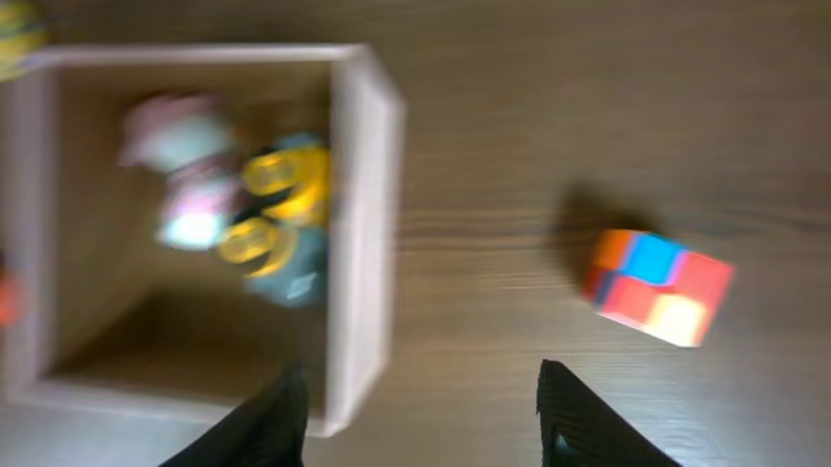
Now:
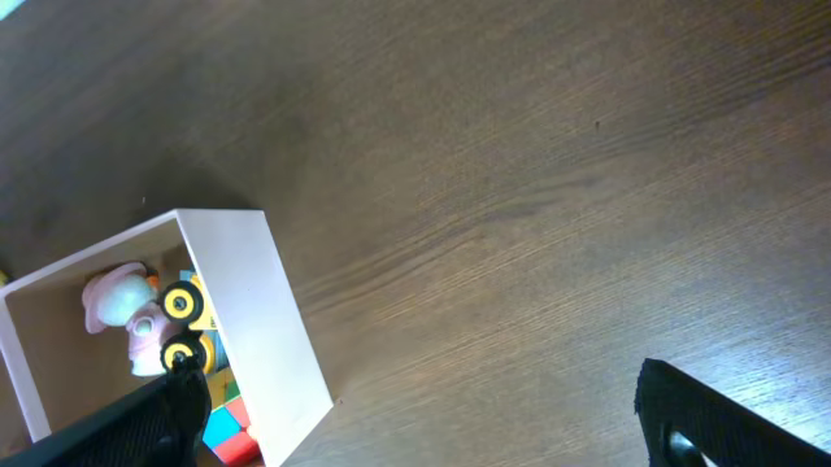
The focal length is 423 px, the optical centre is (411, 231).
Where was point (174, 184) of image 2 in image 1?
[294, 26]
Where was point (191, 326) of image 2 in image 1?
[278, 207]
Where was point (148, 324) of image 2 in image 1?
[212, 183]
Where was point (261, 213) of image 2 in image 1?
[396, 105]
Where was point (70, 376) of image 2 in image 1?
[88, 208]
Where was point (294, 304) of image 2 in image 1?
[393, 229]
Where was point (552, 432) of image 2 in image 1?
out of view
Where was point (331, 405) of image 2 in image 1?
[391, 362]
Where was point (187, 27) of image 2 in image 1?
out of view
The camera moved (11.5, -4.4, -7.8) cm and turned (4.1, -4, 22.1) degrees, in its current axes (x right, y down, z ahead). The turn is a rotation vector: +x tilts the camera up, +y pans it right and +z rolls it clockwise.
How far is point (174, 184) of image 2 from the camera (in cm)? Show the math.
In image 1: (294, 26)
Lens distortion: small
Corrected for the turn = (294, 26) rotated by (-4.1, 4, -22.1) degrees = (268, 115)
Disparity in x = 268 - 174 = 94 px
Pixels from centre = 268 - 411 = -143 px
Depth = (focal length * move right - pixels from centre * move ahead) / disparity = (423 * 11.5 - (-143) * (-7.8)) / 94 = (4864.5 - 1115.4) / 94 = 3749.1 / 94 = 39.9 cm
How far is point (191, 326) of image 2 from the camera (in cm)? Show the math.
In image 1: (278, 207)
Lens distortion: small
Corrected for the turn = (278, 207) rotated by (-4.1, 4, -22.1) degrees = (315, 282)
Disparity in x = 315 - 191 = 124 px
Pixels from centre = 315 - 411 = -96 px
Depth = (focal length * move right - pixels from centre * move ahead) / disparity = (423 * 11.5 - (-96) * (-7.8)) / 124 = (4864.5 - 748.8) / 124 = 4115.7 / 124 = 33.2 cm
